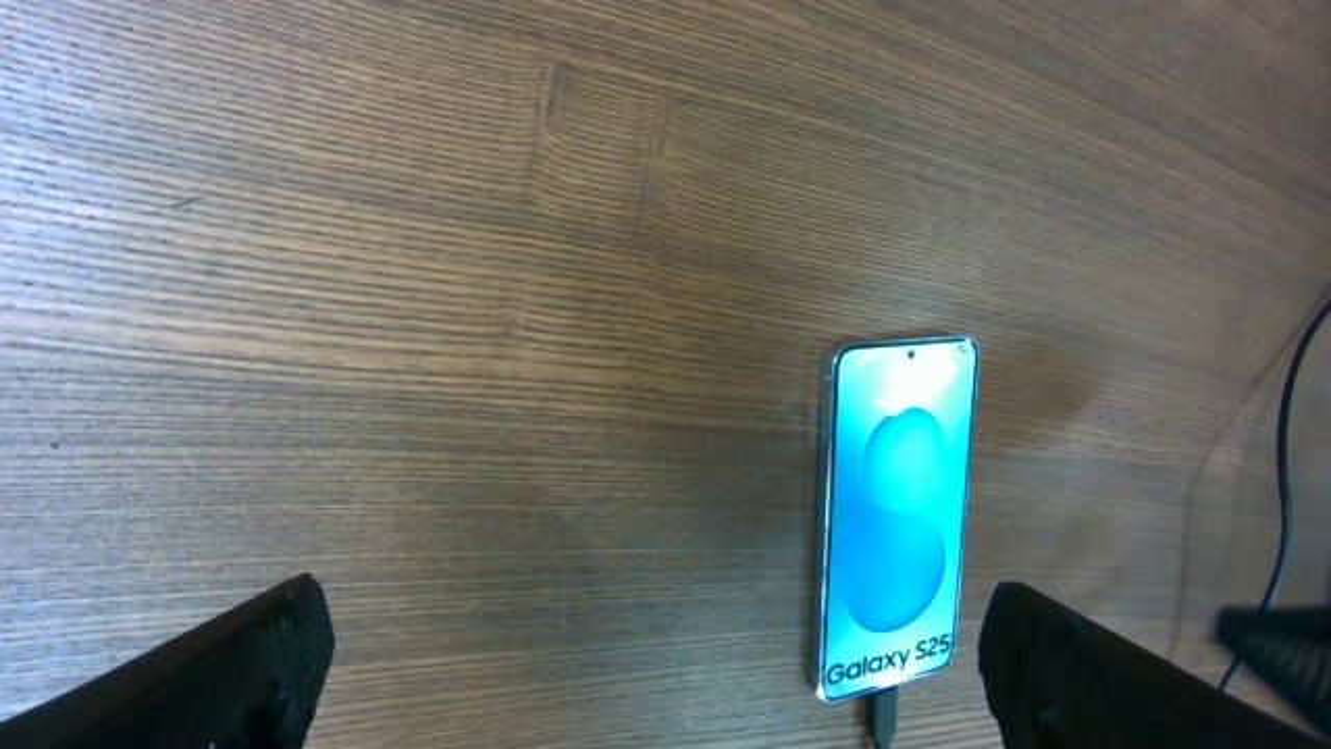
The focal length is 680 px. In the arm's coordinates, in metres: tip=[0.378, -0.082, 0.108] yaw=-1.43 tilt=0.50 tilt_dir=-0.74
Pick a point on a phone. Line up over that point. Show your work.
Phone: at (899, 402)
Spot straight below the gripper: (505, 431)
Gap right in the image ≈ 0.148 m
Gap up in the image ≈ 0.002 m
Image right, in the arm's axes = (cos(yaw), sin(yaw)) = (cos(-1.43), sin(-1.43)) = (0.140, -0.990)
Image up, in the arm's axes = (-sin(yaw), cos(yaw)) = (0.990, 0.140)
Move = gap right × image right + gap up × image up = 0.148 × (0.140, -0.990) + 0.002 × (0.990, 0.140) = (0.023, -0.146) m
Goal = tip + move = (0.378, -0.082) + (0.023, -0.146) = (0.401, -0.228) m
Length of the move = √(0.023² + (-0.146)²) = 0.148 m
Already lined up (within 0.02 m)? 0.148 ≥ 0.02, so no
